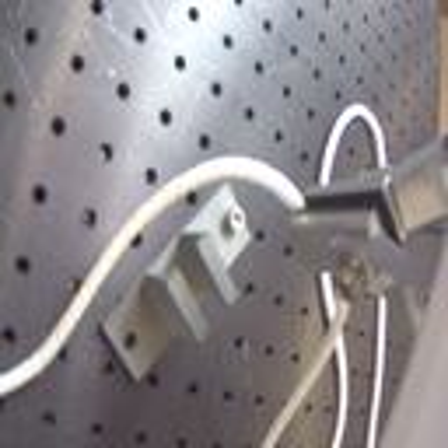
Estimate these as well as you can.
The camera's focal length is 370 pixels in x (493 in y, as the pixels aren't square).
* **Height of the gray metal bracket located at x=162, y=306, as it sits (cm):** 2.9
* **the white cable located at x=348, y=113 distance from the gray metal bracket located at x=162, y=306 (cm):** 17.9
